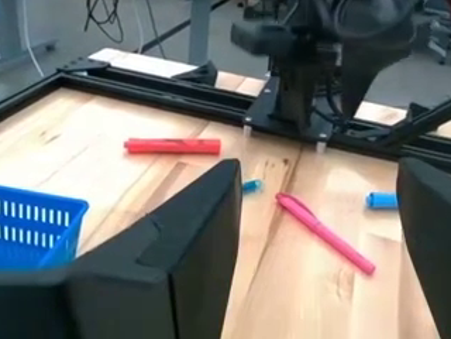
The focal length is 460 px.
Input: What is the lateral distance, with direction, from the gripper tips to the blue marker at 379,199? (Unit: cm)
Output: Around 10.4 cm to the right.
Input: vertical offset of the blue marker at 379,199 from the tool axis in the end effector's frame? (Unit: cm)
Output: You'd move 23.4 cm down.
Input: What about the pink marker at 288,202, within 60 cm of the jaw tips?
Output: yes
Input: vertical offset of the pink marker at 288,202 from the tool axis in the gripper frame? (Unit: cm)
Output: The gripper should go 22.7 cm down.
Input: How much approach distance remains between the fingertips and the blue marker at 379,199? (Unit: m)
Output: Close to 0.369 m.
